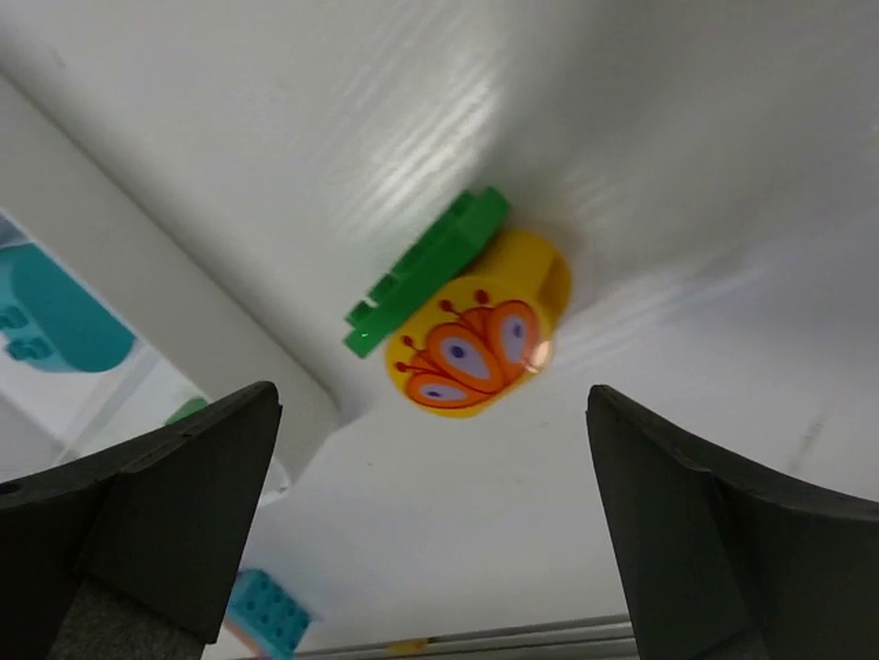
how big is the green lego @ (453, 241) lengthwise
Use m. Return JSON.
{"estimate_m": 0.068}

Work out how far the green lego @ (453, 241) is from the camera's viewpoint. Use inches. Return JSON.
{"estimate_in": 5.7}

